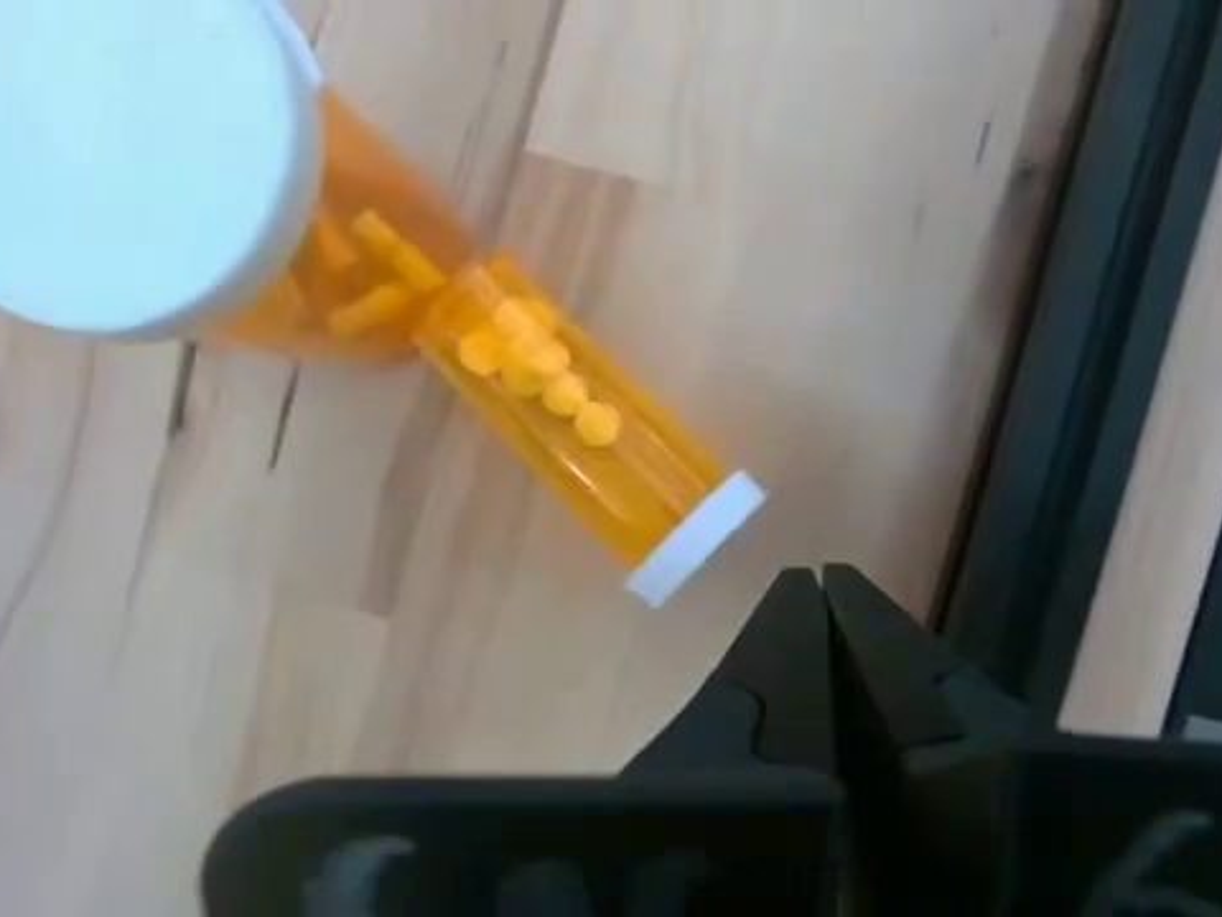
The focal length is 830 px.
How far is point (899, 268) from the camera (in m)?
0.15
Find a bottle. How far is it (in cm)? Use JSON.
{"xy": [159, 192], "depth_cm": 8.7}
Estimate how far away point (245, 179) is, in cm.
8.8
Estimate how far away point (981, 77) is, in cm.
15.0
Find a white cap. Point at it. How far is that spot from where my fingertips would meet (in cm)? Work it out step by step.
Where the fingertips would meet: pixel (794, 605), depth ≈ 10.9 cm
White cap: pixel (737, 497), depth ≈ 12.9 cm
Forward = object depth - fingertip depth = 12.9 - 10.9 = 2.0 cm
Right of the fingertips ≈ -0.7 cm
Down from the fingertips ≈ -1.3 cm
Distance = √(forward² + right² + down²) = √(2.0² + (-0.7)² + (-1.3)²) = 2.5 cm
